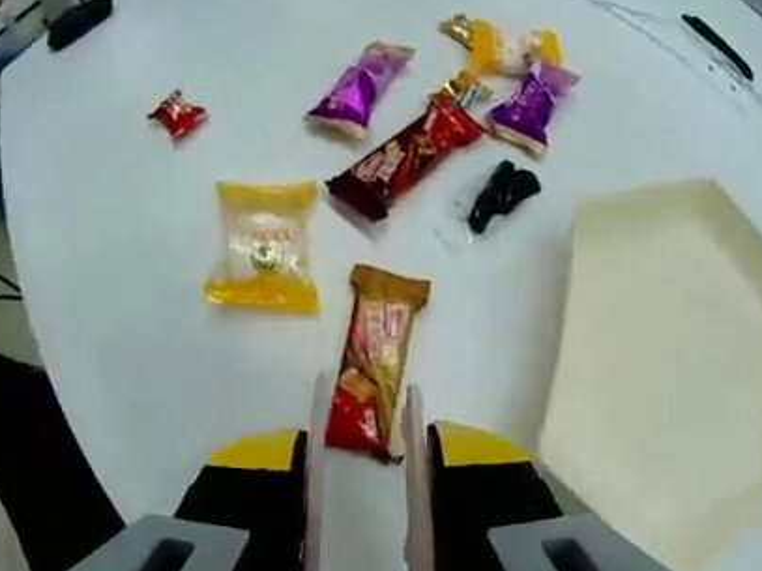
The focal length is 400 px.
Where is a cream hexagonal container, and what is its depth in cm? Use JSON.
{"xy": [680, 343], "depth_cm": 15.8}
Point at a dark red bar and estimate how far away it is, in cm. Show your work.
Position in the image: (407, 152)
Edge pixels: (390, 138), (421, 178)
Size in pixels = √((421 - 390)² + (178 - 138)²) = 51 px
Real size ≈ 2.8 cm
Depth = focal length × real size / size in pixels = 400 × 2.8 / 51 = 22.0 cm
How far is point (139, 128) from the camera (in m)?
0.25
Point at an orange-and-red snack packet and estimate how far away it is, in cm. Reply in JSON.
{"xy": [371, 356], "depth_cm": 16.1}
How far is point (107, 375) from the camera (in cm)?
16.8
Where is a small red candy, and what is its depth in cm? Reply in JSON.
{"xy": [175, 113], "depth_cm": 23.4}
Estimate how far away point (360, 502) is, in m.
0.14
